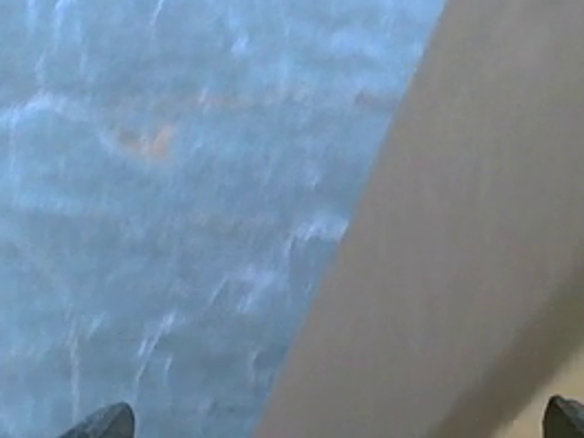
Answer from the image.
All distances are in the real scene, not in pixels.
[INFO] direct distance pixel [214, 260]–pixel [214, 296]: 11 mm.
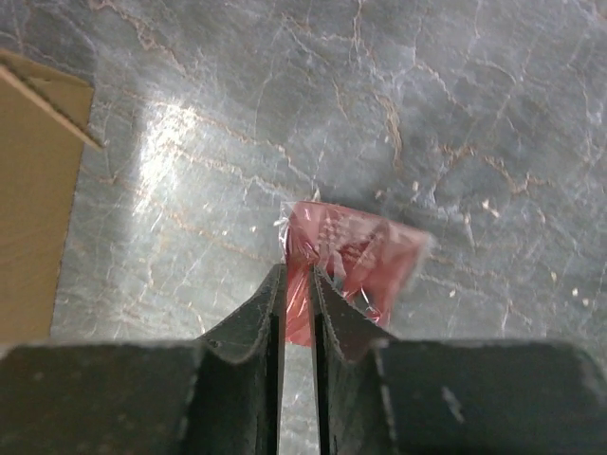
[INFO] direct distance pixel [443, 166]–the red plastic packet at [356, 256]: 52 mm.
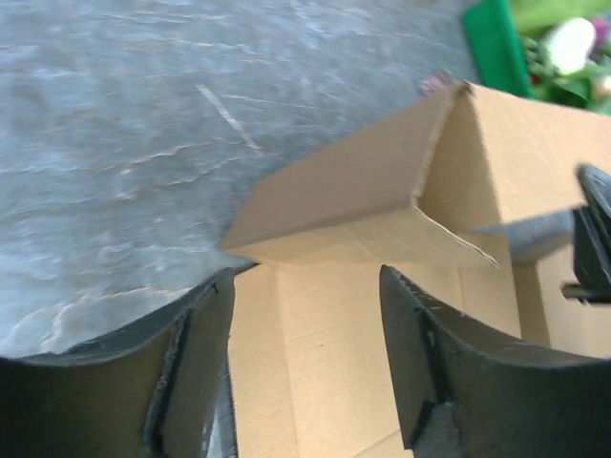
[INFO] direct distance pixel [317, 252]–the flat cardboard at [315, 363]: 128 mm.
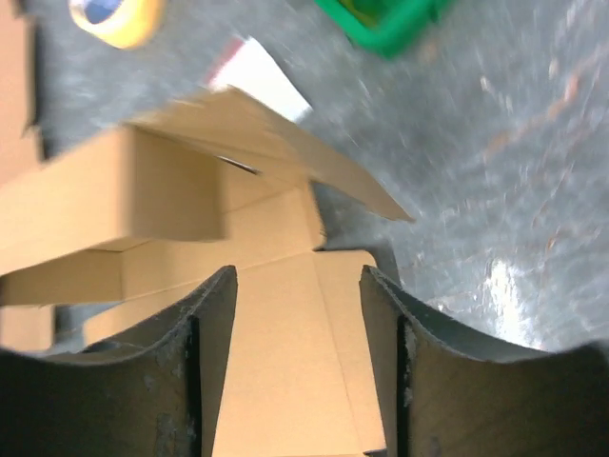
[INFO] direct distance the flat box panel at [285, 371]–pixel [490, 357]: 319 mm.
